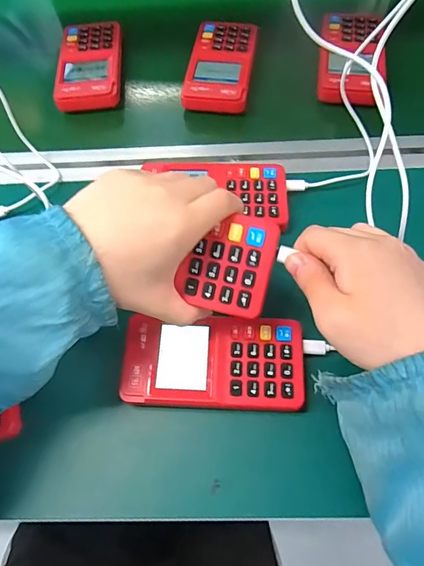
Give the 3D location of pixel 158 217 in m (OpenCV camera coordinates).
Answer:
(-0.032, -0.039, 0.246)

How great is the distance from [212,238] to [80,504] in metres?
0.209

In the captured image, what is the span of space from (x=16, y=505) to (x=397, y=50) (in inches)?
26.68

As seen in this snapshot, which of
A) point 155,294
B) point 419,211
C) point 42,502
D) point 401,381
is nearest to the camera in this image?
point 401,381

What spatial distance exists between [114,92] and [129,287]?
30.2 cm

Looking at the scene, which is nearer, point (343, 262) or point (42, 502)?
point (343, 262)

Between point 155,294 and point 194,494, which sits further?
point 194,494

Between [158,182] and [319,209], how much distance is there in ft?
0.587

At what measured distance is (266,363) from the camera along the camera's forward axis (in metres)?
0.304

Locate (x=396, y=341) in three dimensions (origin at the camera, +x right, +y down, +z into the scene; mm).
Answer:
(102, 32, 224)

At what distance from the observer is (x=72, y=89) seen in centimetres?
45.1

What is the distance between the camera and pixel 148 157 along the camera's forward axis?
43.2cm

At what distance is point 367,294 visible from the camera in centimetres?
23.0

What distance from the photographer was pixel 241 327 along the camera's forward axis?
318mm

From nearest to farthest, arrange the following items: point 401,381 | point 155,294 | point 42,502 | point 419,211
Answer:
point 401,381
point 155,294
point 42,502
point 419,211

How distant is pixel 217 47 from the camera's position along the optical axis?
47.0cm

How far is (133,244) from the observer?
0.241 metres

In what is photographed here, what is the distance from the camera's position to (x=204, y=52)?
465 mm

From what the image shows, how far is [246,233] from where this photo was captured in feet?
0.899

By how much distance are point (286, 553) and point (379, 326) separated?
906 mm

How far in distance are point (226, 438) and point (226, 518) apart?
0.051 m

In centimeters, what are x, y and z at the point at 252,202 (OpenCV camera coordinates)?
(3.7, -7.3, 36.8)

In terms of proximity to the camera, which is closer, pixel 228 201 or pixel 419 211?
pixel 228 201
